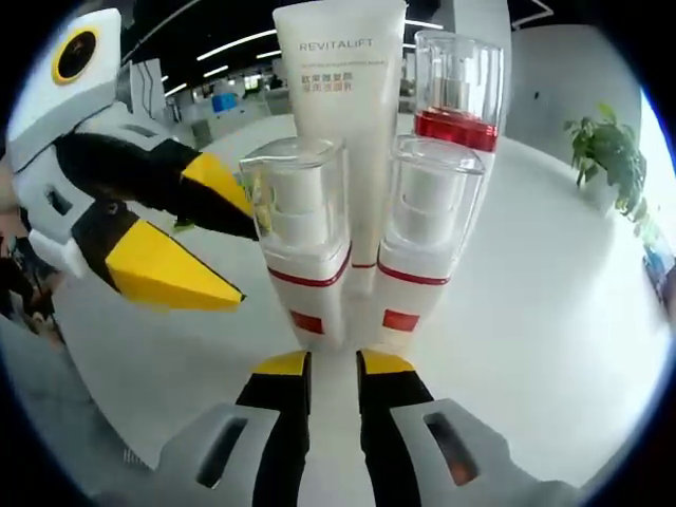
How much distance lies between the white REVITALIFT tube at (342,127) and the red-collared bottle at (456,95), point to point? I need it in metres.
0.052 m.
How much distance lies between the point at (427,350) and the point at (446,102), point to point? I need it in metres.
0.141 m.
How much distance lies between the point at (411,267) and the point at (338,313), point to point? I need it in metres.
0.041 m.
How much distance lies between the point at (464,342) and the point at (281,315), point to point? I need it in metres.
0.134 m.
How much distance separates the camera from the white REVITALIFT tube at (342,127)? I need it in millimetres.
88 mm.
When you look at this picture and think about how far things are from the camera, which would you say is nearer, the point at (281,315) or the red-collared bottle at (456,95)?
The red-collared bottle at (456,95).
